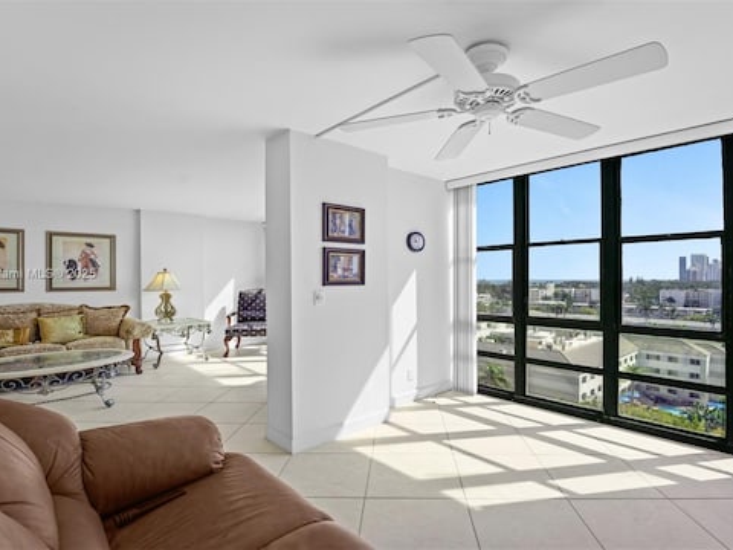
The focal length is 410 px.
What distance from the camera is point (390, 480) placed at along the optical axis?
101 inches

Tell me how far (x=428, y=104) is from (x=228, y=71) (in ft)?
3.73

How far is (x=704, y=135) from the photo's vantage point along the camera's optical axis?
8.96 feet

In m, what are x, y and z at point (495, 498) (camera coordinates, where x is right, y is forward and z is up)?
(0.76, 2.32, -1.31)

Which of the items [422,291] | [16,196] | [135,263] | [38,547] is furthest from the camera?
[135,263]

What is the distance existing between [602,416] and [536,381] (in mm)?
656

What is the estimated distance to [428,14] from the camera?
5.38 ft

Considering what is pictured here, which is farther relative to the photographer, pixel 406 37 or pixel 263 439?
pixel 263 439

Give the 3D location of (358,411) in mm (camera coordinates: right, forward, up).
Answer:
(-57, 3353, -1130)

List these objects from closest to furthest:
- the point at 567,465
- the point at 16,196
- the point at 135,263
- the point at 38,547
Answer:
the point at 38,547, the point at 567,465, the point at 16,196, the point at 135,263

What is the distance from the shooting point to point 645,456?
9.17ft

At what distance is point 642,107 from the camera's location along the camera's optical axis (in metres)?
2.47

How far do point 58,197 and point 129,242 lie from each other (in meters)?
1.15

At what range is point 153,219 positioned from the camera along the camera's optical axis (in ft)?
21.6

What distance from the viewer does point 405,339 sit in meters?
4.08

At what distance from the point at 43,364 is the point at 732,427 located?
5830 millimetres

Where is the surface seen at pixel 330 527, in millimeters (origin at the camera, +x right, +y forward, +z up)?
(-106, 1256, -779)

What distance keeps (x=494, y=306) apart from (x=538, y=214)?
1064 millimetres

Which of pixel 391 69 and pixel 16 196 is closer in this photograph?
pixel 391 69

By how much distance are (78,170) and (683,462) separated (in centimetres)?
570

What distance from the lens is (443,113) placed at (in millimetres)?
2002

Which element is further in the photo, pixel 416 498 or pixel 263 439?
pixel 263 439

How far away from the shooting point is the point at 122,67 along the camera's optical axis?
212cm
